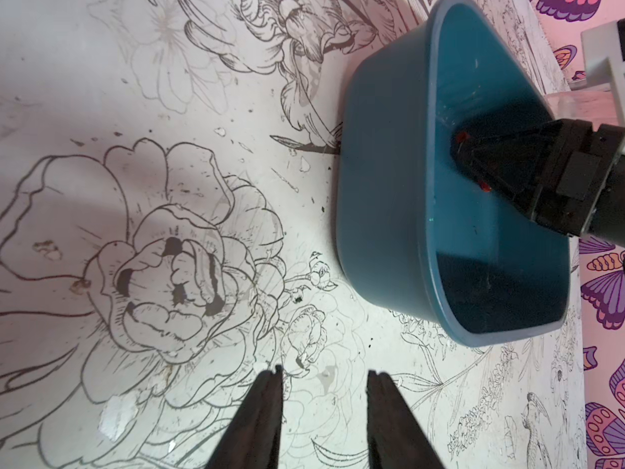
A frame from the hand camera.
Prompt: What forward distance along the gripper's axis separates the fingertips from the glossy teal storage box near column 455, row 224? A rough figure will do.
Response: Roughly 0.18 metres ahead of the tips.

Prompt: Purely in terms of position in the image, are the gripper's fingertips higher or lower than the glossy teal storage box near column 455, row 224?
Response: In the image, the gripper's fingertips appear lower than the glossy teal storage box near column 455, row 224.

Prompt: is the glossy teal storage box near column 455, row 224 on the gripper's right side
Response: yes

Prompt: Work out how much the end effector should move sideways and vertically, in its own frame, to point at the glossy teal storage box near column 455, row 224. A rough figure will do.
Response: The gripper should go 0.11 metres right and 0.06 metres down.

